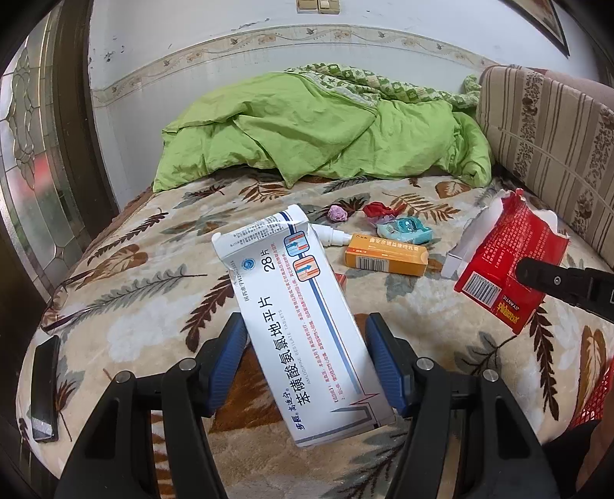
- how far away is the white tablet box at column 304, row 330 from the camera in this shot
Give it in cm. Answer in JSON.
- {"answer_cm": 10.3}
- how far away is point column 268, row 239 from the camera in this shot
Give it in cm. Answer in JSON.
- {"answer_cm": 11.2}
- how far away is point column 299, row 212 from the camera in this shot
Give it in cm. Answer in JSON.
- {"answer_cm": 11.8}
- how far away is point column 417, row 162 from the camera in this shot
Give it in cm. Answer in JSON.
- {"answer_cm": 58.4}
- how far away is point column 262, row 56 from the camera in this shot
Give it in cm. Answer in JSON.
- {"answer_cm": 68.4}
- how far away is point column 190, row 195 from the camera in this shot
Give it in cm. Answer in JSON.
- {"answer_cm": 56.6}
